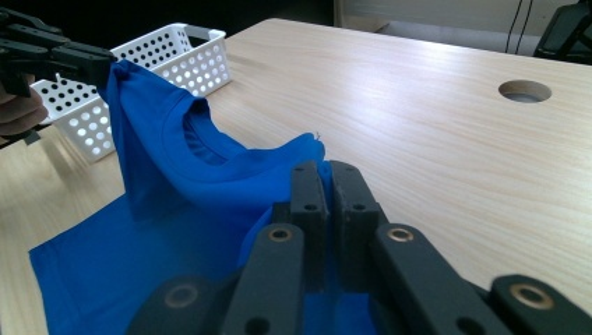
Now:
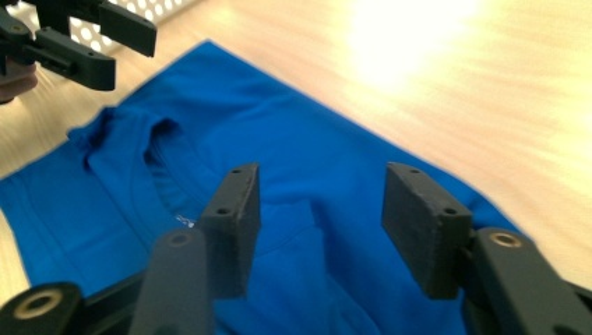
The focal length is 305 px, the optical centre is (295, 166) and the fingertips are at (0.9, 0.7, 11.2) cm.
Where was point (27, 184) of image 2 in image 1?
[58, 251]
